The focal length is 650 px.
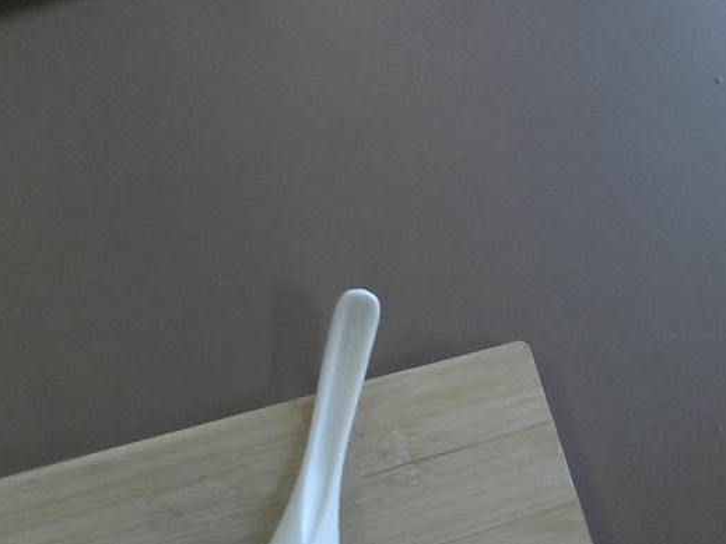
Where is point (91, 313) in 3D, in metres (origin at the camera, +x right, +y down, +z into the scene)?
(-0.105, 0.016, 0.251)

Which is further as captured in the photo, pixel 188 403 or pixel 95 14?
pixel 95 14

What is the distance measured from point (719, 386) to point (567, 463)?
0.078 metres

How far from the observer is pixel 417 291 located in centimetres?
27.1

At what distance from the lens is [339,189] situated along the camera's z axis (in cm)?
27.7

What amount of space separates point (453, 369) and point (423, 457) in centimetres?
3.5

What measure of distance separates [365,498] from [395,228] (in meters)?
0.110

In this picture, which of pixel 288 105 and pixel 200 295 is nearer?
pixel 200 295

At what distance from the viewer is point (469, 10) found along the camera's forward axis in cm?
30.8

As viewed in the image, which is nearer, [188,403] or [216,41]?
[188,403]

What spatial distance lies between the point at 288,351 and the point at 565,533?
124mm

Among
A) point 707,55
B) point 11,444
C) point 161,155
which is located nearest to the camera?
point 11,444

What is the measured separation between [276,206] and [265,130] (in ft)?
0.113

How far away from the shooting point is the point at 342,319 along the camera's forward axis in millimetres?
236

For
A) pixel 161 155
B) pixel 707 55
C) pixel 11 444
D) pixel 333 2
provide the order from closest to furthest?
pixel 11 444 → pixel 161 155 → pixel 333 2 → pixel 707 55

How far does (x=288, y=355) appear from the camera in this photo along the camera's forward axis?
25.8 centimetres

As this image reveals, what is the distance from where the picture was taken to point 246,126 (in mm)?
278

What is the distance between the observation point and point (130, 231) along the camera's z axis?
0.855 feet

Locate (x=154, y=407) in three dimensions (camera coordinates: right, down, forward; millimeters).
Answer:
(-79, 51, 246)

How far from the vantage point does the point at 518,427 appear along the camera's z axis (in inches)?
9.77

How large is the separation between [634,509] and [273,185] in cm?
19.7

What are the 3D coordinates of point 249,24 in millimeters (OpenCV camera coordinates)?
(-51, -111, 290)

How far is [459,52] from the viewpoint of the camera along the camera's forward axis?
11.87 inches
